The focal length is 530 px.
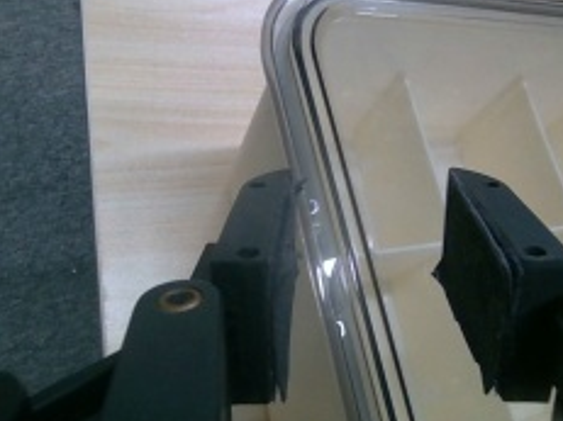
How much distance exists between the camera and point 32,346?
2.441 feet

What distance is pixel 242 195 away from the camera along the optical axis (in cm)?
9.2

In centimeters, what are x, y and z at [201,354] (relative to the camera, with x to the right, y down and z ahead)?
(-0.9, 1.6, 6.1)

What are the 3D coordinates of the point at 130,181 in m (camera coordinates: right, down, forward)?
(-0.052, -0.010, 0.188)

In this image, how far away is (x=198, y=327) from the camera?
65 millimetres

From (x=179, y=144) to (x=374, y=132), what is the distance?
7.2cm

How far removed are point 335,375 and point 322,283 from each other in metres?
0.01

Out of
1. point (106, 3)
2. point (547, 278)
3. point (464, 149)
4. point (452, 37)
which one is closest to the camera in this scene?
point (547, 278)

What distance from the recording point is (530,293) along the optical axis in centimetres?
7.2

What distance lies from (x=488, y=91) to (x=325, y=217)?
144 mm

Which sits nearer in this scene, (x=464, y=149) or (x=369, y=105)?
(x=369, y=105)

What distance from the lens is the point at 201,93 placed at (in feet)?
0.69

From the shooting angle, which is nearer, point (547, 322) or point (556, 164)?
point (547, 322)

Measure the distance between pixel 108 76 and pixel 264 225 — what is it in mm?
143

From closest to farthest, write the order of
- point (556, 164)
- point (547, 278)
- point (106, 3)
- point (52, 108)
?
point (547, 278) < point (556, 164) < point (106, 3) < point (52, 108)

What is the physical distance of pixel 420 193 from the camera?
176 millimetres

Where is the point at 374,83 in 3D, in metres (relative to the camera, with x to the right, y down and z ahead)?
(0.032, -0.044, 0.179)

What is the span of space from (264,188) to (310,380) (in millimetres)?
51

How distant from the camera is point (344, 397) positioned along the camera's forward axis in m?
0.09

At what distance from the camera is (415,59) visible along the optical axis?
0.570 feet

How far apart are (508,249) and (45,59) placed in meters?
0.95

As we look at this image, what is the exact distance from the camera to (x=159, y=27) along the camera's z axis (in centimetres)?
21.4

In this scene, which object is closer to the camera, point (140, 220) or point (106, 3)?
point (140, 220)
